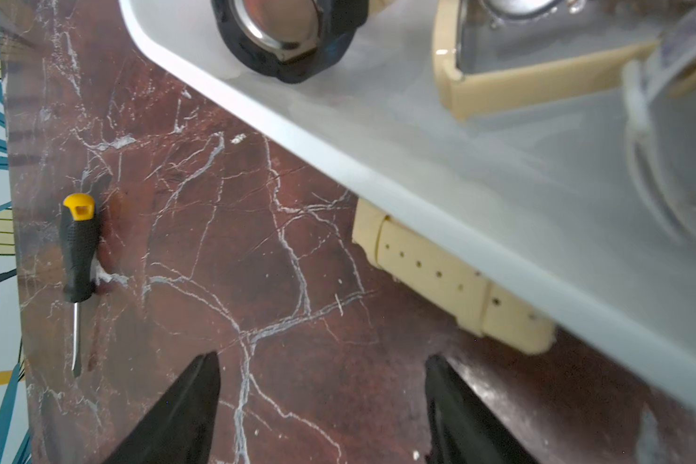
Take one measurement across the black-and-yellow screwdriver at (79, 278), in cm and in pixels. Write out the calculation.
Real span ≈ 16.1 cm
Endpoints: (79, 193), (79, 373)
Span in the image = 373 - 193 = 180 px
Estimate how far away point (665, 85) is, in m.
0.06
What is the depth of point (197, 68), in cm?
9.5
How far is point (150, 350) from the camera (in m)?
0.23
